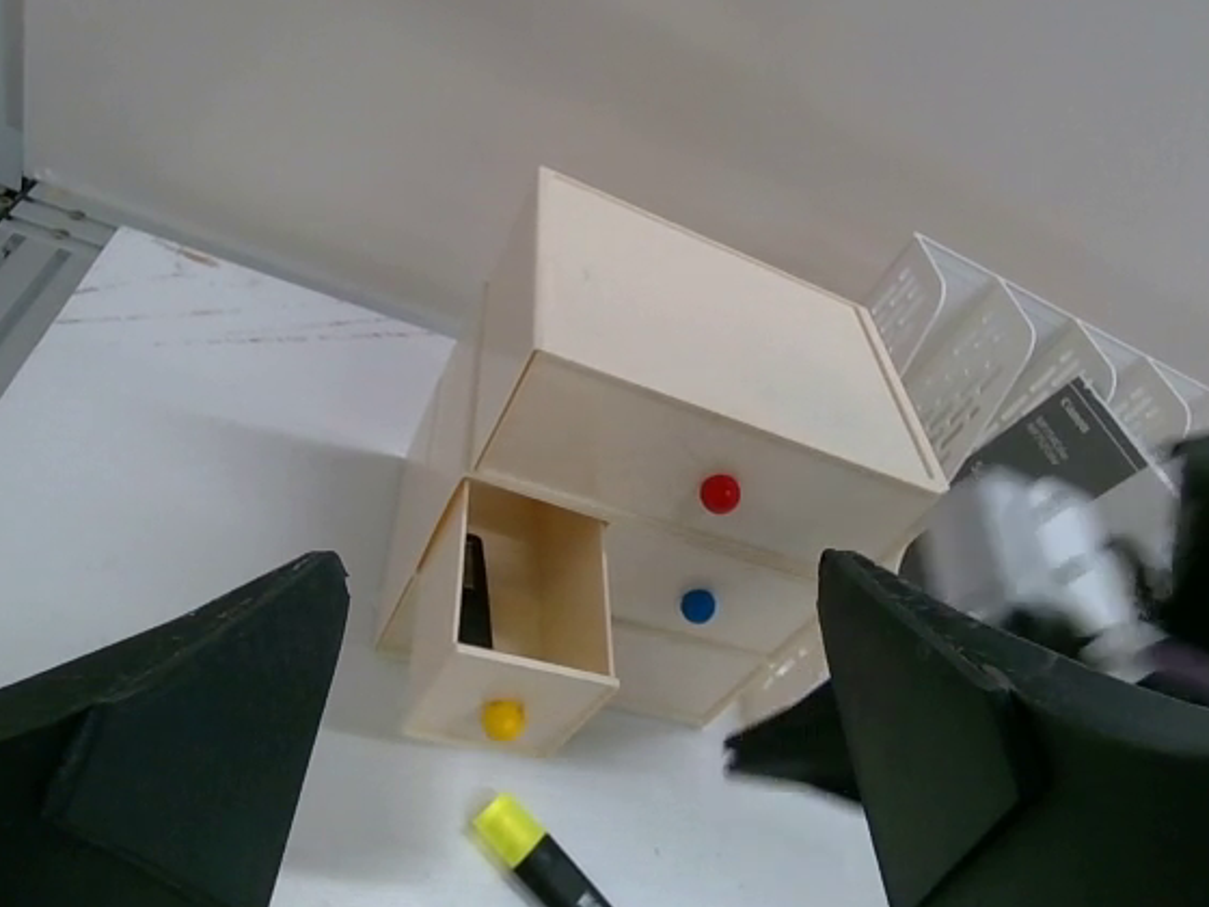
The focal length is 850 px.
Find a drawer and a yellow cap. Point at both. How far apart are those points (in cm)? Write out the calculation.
Drawer: pixel (542, 538), depth ≈ 45.6 cm
Yellow cap: pixel (508, 830), depth ≈ 44.0 cm
Offset in the image plane ≈ 15.3 cm
Depth offset = 45.6 - 44.0 = 1.6 cm
Total distance = √(offset in the image plane² + depth offset²) = √(15.3² + 1.6²) = 15.4 cm
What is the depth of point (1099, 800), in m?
0.063
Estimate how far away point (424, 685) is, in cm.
35.8
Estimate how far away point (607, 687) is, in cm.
36.0
